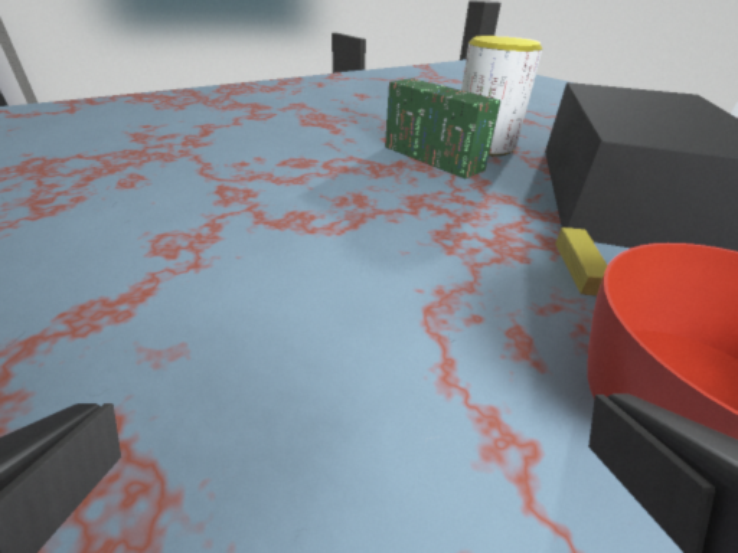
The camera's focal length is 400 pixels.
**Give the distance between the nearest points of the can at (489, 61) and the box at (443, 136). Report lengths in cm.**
3

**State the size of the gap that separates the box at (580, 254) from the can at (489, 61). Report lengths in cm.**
18

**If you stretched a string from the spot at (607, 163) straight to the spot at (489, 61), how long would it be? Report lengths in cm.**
19

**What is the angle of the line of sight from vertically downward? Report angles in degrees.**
53

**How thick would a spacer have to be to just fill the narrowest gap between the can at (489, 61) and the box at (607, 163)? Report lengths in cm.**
3

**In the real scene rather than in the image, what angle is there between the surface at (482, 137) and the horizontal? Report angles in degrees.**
90

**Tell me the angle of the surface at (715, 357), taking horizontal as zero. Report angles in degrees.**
1

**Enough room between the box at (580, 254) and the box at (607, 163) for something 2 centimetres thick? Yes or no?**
no

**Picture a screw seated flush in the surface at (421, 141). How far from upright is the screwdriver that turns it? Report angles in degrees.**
90

